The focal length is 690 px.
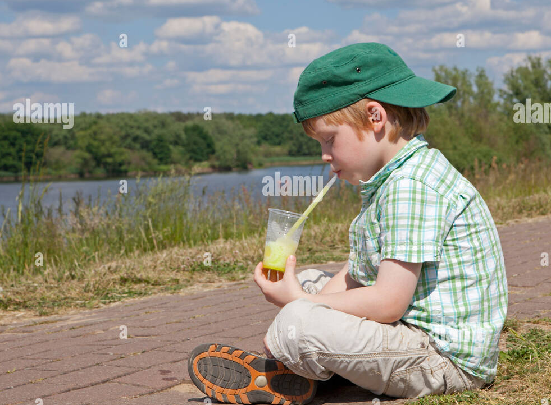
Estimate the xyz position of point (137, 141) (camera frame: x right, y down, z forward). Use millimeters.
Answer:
(-7263, -3217, 36498)

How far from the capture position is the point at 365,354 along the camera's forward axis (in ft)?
7.91

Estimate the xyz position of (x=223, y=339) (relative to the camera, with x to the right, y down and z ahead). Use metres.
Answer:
(-0.28, 0.74, 3.72)

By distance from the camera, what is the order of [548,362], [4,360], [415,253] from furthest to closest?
[4,360] → [548,362] → [415,253]

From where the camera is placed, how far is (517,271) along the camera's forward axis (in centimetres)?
525

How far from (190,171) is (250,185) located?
1.27m

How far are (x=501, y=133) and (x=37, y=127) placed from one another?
2169 cm

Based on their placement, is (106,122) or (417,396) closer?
(417,396)

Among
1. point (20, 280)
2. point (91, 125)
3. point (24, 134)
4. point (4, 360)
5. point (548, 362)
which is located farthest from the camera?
point (91, 125)

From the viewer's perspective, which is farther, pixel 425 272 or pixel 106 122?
pixel 106 122

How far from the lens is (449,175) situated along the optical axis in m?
2.44

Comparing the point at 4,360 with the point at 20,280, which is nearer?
the point at 4,360

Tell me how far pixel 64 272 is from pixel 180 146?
2725 cm

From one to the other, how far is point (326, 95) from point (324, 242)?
4827 mm

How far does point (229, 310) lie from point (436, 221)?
7.95 feet

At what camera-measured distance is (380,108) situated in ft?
8.11

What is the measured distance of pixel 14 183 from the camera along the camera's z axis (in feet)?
39.4

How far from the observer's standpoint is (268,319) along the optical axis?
4.15 metres

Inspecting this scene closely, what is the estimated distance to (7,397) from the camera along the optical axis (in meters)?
2.93

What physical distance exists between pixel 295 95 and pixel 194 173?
5718 millimetres

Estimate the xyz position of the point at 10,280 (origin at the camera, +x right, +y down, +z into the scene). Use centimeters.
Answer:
(-219, 64, 573)

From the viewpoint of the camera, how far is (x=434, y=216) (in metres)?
2.32

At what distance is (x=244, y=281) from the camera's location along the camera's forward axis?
225 inches
